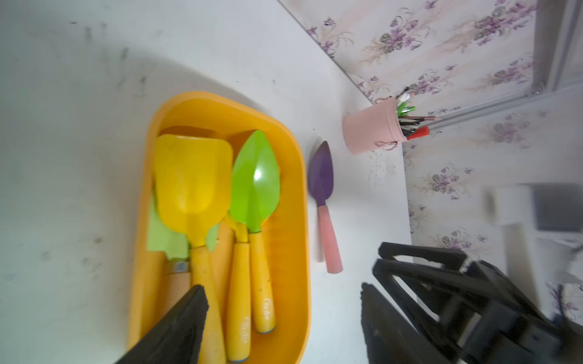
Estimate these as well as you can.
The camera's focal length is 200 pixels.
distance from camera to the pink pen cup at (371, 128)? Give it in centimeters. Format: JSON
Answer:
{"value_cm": 42.9}
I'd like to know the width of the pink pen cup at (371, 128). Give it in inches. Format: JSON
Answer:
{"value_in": 4.5}
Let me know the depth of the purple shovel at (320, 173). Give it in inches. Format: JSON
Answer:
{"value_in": 14.9}
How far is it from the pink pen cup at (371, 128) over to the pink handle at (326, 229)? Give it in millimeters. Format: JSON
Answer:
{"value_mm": 227}
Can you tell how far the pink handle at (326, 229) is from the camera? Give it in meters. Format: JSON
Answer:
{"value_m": 0.347}
